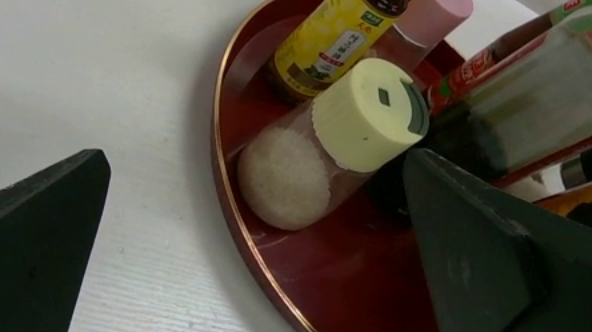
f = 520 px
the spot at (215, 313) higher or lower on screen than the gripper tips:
Lower.
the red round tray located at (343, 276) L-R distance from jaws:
4.9 centimetres to the right.
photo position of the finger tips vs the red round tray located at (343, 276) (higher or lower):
Higher.
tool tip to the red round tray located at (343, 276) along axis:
3.5 centimetres.
